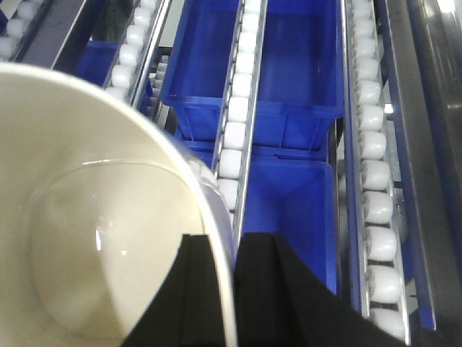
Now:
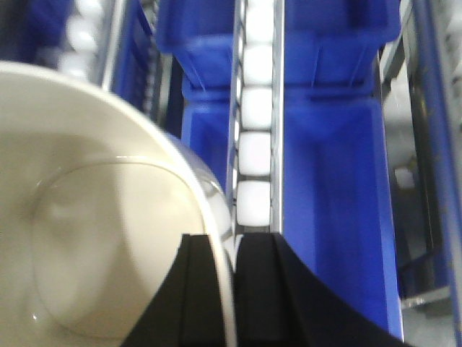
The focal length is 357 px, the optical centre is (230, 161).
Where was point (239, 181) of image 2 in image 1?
[217, 178]
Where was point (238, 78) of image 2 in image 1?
[224, 115]
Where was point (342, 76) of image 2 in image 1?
[303, 142]
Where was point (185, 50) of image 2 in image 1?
[182, 105]
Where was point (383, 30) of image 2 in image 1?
[333, 107]
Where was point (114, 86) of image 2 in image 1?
hidden
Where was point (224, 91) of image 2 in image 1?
[209, 143]
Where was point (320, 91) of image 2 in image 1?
[285, 151]
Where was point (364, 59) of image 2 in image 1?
[319, 129]
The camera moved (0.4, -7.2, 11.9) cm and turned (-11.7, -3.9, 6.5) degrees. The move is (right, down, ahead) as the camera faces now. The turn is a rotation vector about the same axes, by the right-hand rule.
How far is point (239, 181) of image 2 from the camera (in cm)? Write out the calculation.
Match in image 1: (217, 178)
Lens distortion: small
Without the rotation = (217, 178) rotated by (11.7, 3.9, -6.5) degrees = (239, 105)
Parallax in y = 105 − 181 = -76 px
Pixels from centre = 105 − 161 = -56 px
Depth = (focal length × move down − pixels from centre × move ahead) ÷ parallax = (357 × (-7.2) − (-56) × 11.9) ÷ (-76) = (-2570.4 − (-666.4)) ÷ (-76) = -1904 ÷ (-76) = 25.1 cm
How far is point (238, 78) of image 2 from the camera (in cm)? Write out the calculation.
Match in image 1: (224, 115)
Lens distortion: small
Without the rotation = (224, 115) rotated by (11.7, 3.9, -6.5) degrees = (239, 37)
Parallax in y = 37 − 78 = -41 px
Pixels from centre = 37 − 161 = -124 px
Depth = (focal length × move down − pixels from centre × move ahead) ÷ parallax = (357 × (-7.2) − (-124) × 11.9) ÷ (-41) = (-2570.4 − (-1475.6)) ÷ (-41) = -1094.8 ÷ (-41) = 26.7 cm
